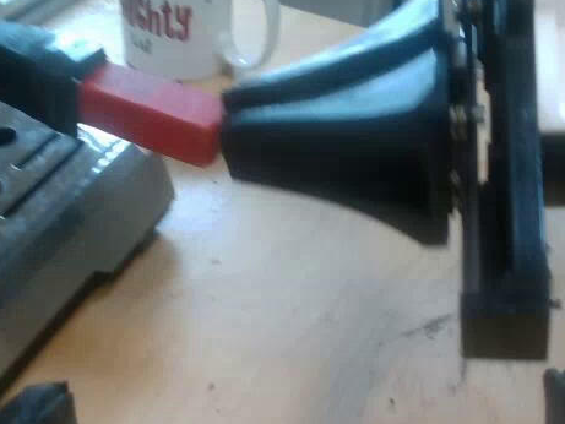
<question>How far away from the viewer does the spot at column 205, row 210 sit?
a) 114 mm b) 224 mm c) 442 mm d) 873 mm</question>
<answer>c</answer>
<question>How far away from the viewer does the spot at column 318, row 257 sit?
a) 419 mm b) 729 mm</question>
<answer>a</answer>
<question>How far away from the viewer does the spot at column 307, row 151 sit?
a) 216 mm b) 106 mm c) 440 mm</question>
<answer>a</answer>
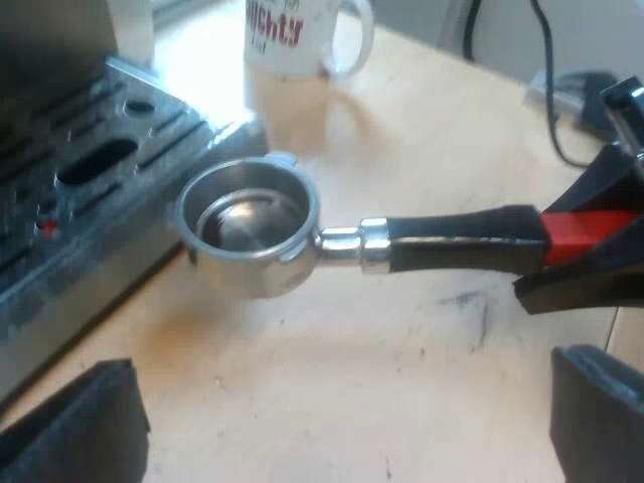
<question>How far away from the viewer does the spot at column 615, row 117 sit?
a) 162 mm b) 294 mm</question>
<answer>b</answer>
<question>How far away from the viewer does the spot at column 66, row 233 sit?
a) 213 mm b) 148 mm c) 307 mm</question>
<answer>c</answer>
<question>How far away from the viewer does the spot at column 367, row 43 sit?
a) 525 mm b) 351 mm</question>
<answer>a</answer>
